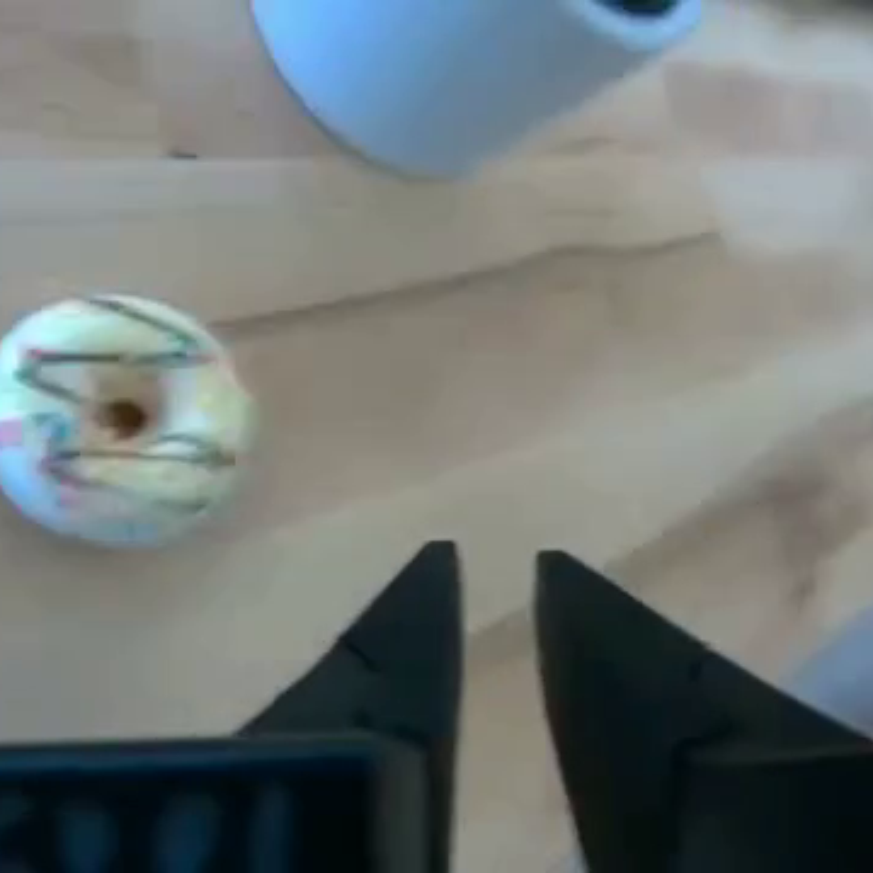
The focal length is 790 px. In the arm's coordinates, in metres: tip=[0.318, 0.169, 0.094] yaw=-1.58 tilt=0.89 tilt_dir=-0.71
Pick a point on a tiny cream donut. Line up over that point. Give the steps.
Tiny cream donut: at (129, 374)
Going straight down, the gripper lands at: (222, 619)
Offset right in the image ≈ -0.034 m
Offset up in the image ≈ 0.046 m
Image right, in the arm's axes = (cos(yaw), sin(yaw)) = (cos(-1.58), sin(-1.58)) = (-0.009, -1.000)
Image up, in the arm's axes = (-sin(yaw), cos(yaw)) = (1.000, -0.009)
Move = offset right × image right + offset up × image up = -0.034 × (-0.009, -1.000) + 0.046 × (1.000, -0.009) = (0.046, 0.034) m
Target = tip + move = (0.318, 0.169) + (0.046, 0.034) = (0.364, 0.203) m
Distance to move = √(0.046² + 0.034²) = 0.057 m
Lined up already (within 0.02 m)? 0.057 ≥ 0.02, so no
